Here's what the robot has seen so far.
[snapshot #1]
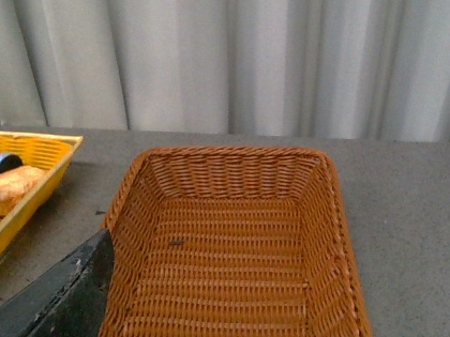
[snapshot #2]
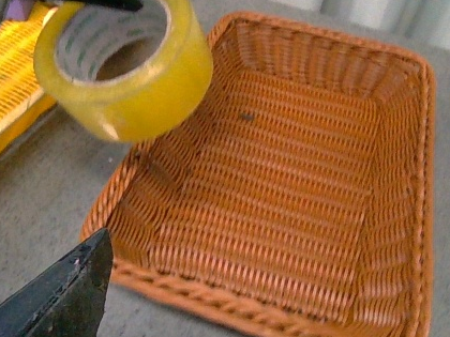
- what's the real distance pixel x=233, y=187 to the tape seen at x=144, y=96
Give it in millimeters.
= 164
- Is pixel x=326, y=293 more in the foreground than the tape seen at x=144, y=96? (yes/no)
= No.
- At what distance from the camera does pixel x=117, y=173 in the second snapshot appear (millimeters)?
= 338
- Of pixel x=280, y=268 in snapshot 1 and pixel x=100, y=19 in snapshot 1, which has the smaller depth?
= pixel x=280, y=268 in snapshot 1
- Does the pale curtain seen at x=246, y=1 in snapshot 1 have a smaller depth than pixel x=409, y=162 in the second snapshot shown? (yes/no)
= No.
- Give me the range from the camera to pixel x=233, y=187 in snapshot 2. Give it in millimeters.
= 401
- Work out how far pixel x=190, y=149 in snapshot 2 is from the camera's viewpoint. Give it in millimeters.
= 414
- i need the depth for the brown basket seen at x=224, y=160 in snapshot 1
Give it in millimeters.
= 541
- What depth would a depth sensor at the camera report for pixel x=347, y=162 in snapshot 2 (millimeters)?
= 433
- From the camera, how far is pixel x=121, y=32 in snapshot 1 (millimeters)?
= 660
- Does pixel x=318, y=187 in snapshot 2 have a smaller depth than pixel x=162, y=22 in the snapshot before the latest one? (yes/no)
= Yes.
